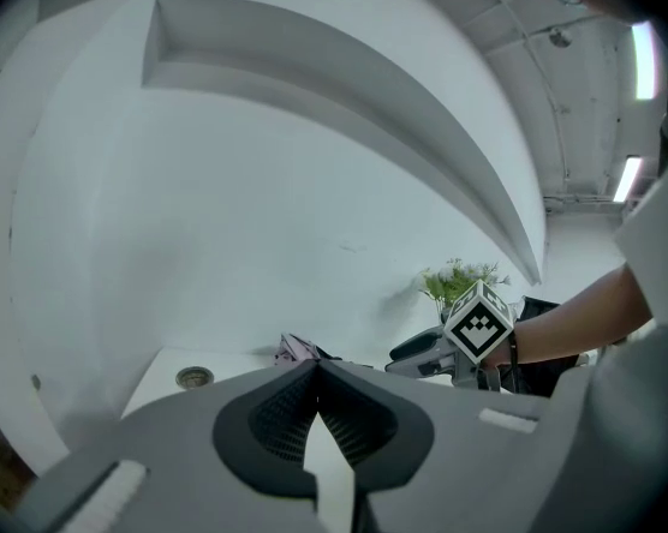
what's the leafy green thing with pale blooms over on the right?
it's a bunch of flowers with green leaves.
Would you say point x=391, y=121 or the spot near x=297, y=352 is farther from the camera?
point x=391, y=121
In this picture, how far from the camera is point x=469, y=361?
about 19.9cm
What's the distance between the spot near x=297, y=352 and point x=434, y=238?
about 57.3cm
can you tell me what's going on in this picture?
a gripper points toward a white table by a white wall, with a few items on it and someone's arm reaching in from the right with a handheld device.
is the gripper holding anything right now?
no, nothing that i can see
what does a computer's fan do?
it moves air through the computer to keep the parts from overheating.
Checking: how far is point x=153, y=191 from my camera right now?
about 23.0cm
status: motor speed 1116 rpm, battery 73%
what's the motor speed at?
1116 rpm
